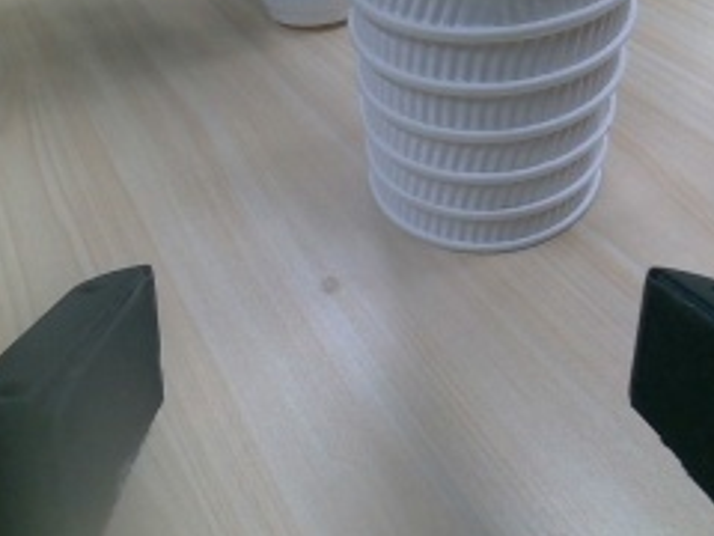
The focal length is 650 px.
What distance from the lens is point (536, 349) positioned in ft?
0.592

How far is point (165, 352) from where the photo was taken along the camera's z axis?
194 millimetres

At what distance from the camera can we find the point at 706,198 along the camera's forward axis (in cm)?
20.9

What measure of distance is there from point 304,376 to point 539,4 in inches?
4.42

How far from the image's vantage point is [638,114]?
238 millimetres

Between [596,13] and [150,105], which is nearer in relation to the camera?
[596,13]

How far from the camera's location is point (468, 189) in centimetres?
18.6

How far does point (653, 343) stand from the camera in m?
0.095

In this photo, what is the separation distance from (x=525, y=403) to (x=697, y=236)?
8.0cm

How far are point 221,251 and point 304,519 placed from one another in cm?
9.7

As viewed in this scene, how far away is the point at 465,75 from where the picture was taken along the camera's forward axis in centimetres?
15.8

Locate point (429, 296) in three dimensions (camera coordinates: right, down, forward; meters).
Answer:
(0.022, 0.009, 0.196)

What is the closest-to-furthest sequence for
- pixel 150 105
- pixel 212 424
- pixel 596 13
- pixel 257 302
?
pixel 596 13, pixel 212 424, pixel 257 302, pixel 150 105

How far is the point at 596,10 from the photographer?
148mm

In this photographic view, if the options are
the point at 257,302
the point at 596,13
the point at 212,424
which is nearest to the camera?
the point at 596,13

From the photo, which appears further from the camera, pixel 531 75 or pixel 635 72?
pixel 635 72

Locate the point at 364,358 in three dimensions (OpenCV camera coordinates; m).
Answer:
(0.002, 0.026, 0.185)

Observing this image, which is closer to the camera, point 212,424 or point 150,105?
point 212,424

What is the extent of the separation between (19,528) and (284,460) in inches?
4.14

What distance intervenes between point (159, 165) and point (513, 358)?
0.156 meters

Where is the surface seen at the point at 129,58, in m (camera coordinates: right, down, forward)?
(-0.111, -0.102, 0.309)

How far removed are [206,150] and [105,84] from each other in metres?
0.081

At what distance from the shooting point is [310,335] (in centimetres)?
19.2
